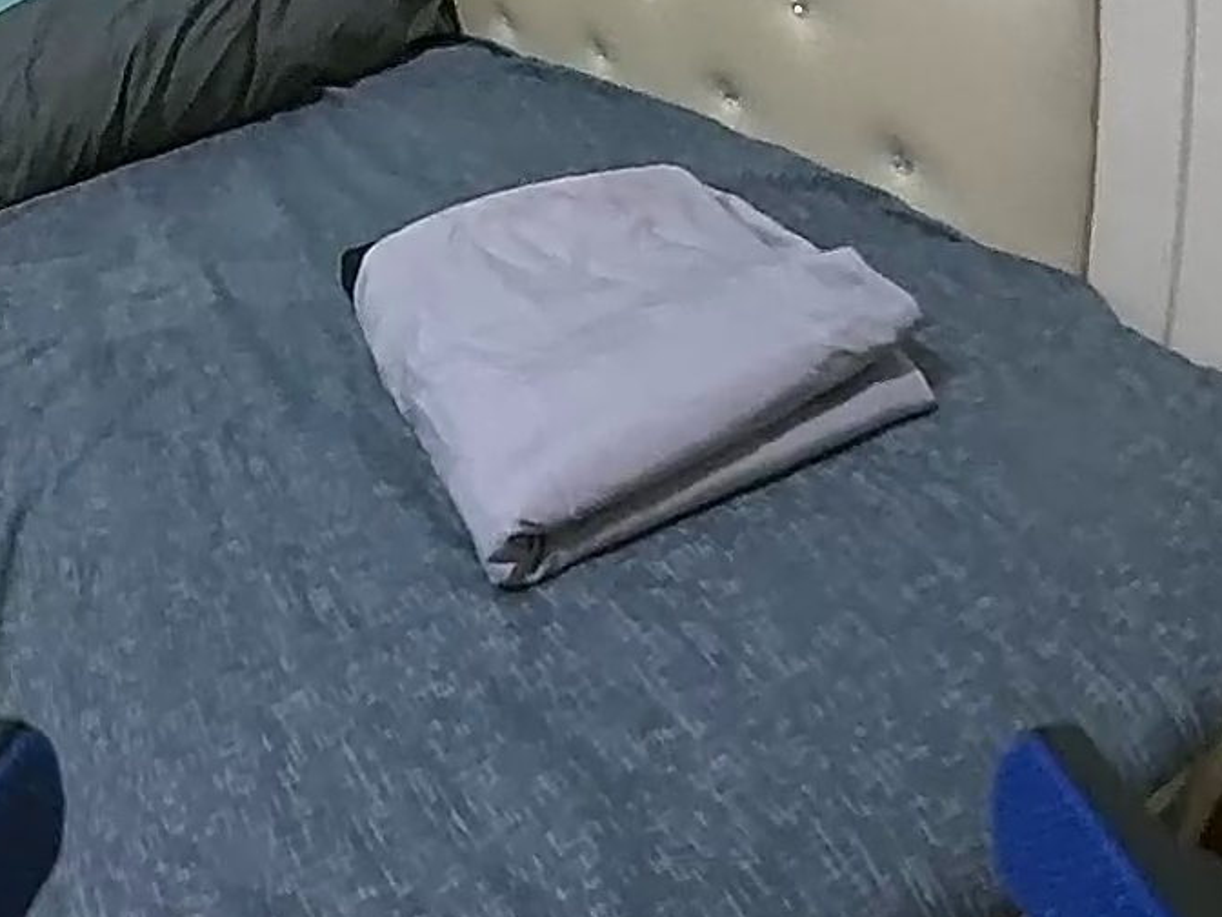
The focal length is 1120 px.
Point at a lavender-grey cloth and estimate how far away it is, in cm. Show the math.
Location: (619, 352)
Opposite edges: (413, 429), (823, 249)
Apparent size = sqrt((823 - 413)**2 + (429 - 249)**2) = 448 px
Actual size ~ 25.1 cm
Depth = focal length * actual size / apparent size = 1120 * 25.1 / 448 = 62.8 cm
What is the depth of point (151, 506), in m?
0.679
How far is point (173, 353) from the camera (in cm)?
84.3
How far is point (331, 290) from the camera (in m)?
0.875
